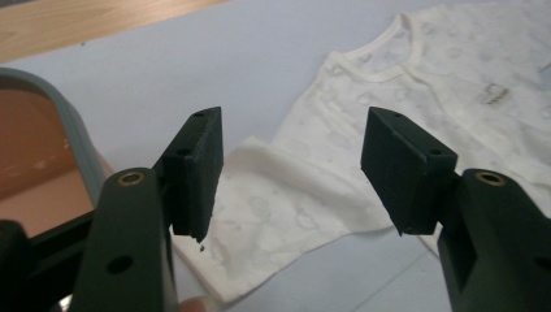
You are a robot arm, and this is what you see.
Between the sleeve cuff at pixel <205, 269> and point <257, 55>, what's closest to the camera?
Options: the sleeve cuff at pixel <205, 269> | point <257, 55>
the sleeve cuff at pixel <205, 269>
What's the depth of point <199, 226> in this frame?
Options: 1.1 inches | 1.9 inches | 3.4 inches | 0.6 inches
3.4 inches
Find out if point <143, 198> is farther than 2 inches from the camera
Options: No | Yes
Yes
